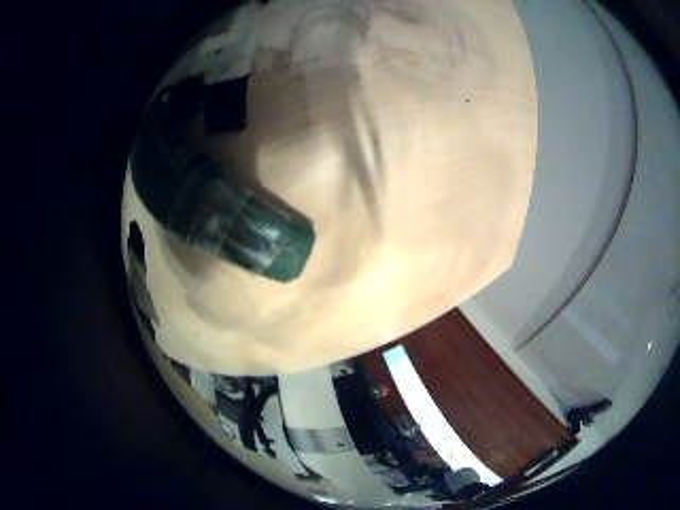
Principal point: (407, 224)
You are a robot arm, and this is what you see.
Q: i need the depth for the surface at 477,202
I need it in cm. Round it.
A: Around 12 centimeters.
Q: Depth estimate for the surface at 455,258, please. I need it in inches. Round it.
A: 5 inches or so.
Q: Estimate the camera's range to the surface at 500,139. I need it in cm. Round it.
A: It's 10 centimeters away.
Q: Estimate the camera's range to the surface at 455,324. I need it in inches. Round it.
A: 49 inches or so.
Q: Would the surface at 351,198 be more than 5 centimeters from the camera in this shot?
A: Yes
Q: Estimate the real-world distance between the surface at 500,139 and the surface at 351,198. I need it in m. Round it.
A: Approximately 0.11 meters.
